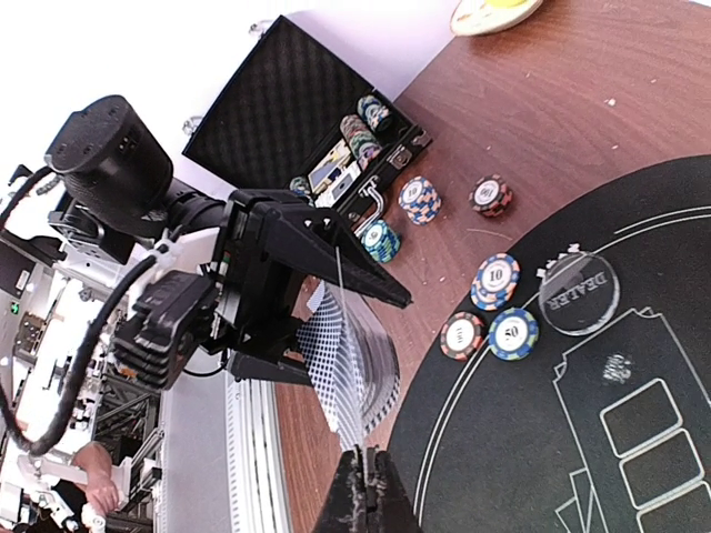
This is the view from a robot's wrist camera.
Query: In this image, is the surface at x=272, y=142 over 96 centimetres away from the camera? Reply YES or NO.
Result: NO.
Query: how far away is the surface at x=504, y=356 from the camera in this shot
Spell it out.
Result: Twenty-six centimetres.
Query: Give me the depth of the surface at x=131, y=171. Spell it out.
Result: Seventeen centimetres.
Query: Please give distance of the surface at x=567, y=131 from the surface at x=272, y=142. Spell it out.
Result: Forty-nine centimetres.
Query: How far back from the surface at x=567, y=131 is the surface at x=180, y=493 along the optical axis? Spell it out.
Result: Twenty-nine centimetres.
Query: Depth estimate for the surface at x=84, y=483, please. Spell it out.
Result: Seventy-six centimetres.
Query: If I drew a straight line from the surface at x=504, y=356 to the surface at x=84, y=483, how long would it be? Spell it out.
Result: One hundred eighteen centimetres.
